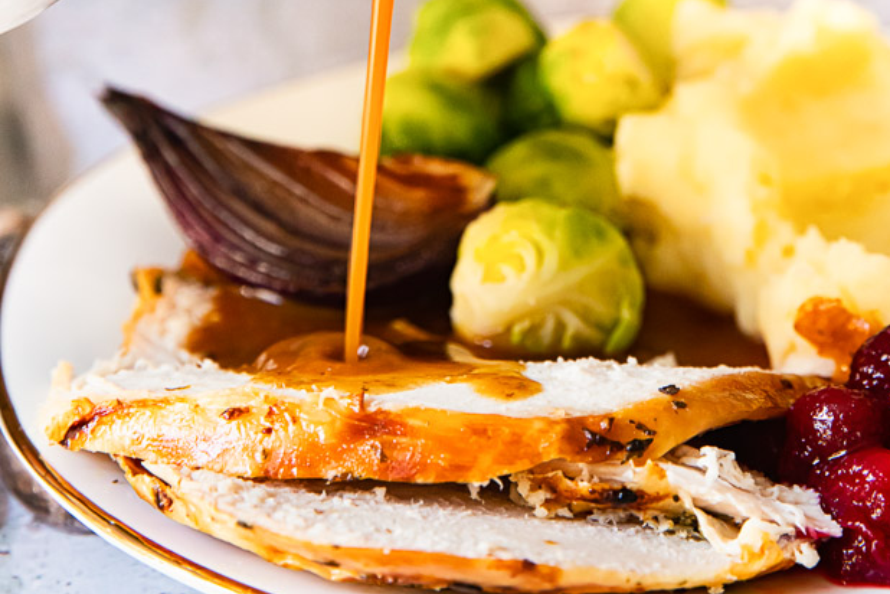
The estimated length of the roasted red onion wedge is 3 in.
